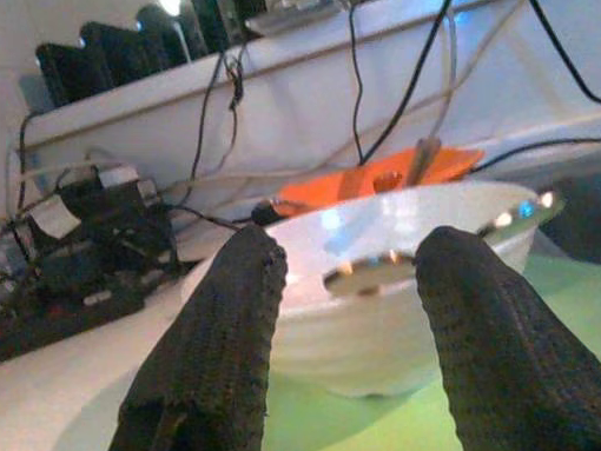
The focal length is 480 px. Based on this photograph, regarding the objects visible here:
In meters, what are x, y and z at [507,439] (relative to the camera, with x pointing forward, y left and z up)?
(0.060, -0.027, -0.027)

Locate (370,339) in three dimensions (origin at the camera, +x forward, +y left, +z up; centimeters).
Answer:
(15.7, -2.3, -3.8)

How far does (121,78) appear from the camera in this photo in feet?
2.386

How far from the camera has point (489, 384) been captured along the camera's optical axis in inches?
2.54

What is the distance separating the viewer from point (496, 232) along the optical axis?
0.161 metres

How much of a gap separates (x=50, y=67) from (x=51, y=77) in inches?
0.55

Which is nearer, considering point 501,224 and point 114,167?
point 501,224

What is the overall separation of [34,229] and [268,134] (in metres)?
0.317

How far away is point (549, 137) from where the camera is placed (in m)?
0.555

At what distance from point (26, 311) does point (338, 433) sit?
37.8 centimetres

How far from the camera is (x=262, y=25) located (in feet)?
1.818

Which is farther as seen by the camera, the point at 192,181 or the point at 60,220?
the point at 192,181

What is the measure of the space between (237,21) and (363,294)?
58.3 centimetres

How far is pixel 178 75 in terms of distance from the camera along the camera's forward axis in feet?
2.075

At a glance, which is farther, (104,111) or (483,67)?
(104,111)

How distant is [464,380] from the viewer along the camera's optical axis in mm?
71

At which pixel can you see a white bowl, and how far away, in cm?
(361, 342), 15.8 cm

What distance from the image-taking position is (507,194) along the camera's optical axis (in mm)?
216
